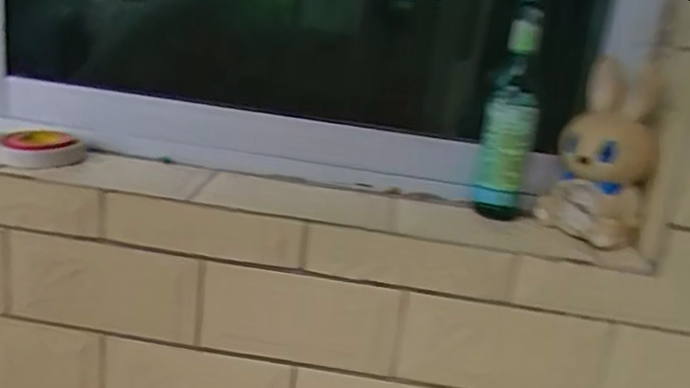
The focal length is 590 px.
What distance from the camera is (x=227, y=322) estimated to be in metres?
0.60

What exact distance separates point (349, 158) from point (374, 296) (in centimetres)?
17.3

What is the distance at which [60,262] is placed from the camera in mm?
584

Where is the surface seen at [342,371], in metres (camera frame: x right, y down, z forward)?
(-0.003, 0.183, 0.606)

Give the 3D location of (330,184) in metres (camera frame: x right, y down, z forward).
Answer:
(-0.017, -0.011, 0.679)

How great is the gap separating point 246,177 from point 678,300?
46.2cm

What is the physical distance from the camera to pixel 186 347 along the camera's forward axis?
609 millimetres

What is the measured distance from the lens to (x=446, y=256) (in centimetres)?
56.7

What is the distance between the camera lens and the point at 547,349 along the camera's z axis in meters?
0.59

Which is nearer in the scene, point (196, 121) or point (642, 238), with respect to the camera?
point (642, 238)

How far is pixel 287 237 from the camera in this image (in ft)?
1.86

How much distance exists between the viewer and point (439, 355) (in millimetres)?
595

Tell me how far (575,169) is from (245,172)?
1.176 ft

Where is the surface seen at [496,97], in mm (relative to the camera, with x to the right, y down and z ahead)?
(164, -106, 641)

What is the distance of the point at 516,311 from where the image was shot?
57.8cm

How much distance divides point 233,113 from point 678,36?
480 mm

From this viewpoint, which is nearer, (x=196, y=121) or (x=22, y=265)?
(x=22, y=265)

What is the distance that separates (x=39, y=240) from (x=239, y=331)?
0.22 metres

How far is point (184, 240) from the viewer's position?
0.58 m

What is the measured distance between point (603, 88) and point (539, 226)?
0.16 meters
